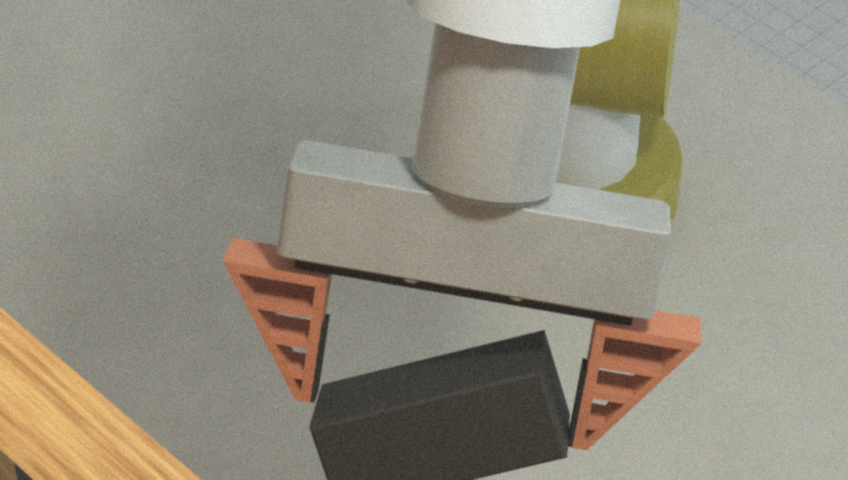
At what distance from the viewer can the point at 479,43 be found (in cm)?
74.6

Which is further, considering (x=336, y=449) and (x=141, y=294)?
(x=141, y=294)

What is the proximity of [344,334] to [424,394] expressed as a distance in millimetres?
456

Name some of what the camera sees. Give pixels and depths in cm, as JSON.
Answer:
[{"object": "block", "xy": [446, 415], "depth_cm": 79.2}]

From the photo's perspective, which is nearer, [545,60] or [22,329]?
[22,329]

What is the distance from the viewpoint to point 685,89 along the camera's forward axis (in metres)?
1.38

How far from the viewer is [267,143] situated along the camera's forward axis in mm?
1353

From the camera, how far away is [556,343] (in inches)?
48.97

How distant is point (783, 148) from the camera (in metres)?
1.35

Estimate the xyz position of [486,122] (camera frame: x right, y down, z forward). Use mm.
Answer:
(19, -36, 753)

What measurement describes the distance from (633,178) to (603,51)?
0.10m

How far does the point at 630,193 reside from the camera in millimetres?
1271

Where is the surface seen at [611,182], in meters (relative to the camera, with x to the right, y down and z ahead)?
(0.097, -0.030, 1.275)

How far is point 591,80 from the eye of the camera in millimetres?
1205

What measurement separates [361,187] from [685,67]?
652 millimetres

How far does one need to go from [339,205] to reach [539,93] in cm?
7.3

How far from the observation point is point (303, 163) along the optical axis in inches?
30.60

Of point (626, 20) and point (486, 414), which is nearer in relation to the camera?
point (486, 414)
